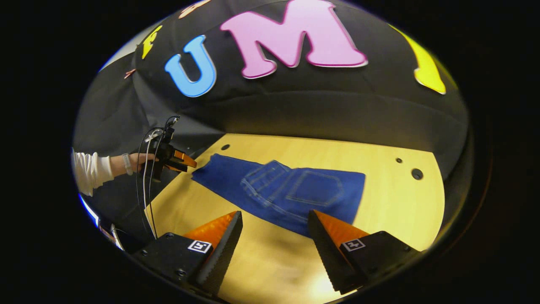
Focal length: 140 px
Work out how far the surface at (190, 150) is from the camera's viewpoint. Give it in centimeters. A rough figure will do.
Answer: ~97 cm
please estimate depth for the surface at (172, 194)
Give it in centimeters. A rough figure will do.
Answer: ~51 cm
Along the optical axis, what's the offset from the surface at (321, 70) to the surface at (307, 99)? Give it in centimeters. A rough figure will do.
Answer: ~10 cm
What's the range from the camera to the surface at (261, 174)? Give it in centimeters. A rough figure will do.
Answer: ~40 cm
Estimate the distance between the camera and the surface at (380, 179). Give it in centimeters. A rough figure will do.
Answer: ~29 cm
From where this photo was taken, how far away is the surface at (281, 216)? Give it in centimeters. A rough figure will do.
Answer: ~30 cm
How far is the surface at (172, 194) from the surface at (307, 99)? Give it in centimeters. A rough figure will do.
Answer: ~75 cm
